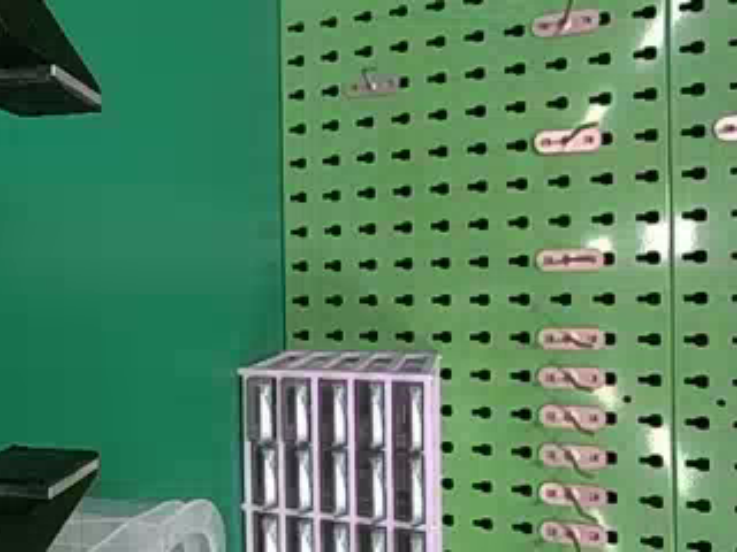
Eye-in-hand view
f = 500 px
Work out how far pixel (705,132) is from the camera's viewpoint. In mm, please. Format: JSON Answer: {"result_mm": 623}
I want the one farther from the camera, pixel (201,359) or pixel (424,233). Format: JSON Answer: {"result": "pixel (424,233)"}
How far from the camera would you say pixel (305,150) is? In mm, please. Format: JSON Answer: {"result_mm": 717}
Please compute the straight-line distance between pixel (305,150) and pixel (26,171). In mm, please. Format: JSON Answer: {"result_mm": 453}
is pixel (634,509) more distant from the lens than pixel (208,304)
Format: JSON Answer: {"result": true}
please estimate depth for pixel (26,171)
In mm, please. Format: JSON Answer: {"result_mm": 297}
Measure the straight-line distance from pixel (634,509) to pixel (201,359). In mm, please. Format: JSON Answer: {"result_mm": 559}
